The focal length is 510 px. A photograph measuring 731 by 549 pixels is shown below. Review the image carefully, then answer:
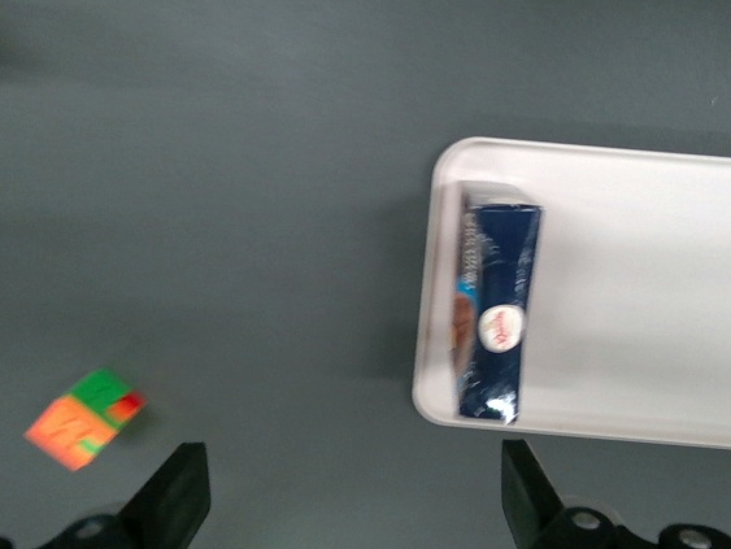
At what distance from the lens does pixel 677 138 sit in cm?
36.5

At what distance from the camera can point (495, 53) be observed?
1.180ft

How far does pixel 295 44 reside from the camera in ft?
1.212

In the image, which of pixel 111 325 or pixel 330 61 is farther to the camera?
pixel 111 325

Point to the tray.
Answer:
(644, 288)

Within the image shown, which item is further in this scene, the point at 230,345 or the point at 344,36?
the point at 230,345

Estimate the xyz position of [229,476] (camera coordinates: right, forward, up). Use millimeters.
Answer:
(-133, 496, -199)

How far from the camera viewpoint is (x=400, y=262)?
415mm

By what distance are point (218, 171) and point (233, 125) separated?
39mm

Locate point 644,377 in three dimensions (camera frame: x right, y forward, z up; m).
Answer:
(0.246, 0.430, -0.090)

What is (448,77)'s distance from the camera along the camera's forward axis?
0.367 meters

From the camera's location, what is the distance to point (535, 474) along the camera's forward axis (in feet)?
0.397

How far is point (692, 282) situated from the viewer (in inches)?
15.70

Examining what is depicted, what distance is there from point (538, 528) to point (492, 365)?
0.780 ft

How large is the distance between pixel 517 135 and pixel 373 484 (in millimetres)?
346

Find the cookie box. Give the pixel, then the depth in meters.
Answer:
[499,313], 0.326 meters

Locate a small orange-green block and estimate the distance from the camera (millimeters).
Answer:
[85,421], 435 millimeters

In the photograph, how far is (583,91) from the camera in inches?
14.23

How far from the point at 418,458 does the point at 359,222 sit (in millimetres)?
235
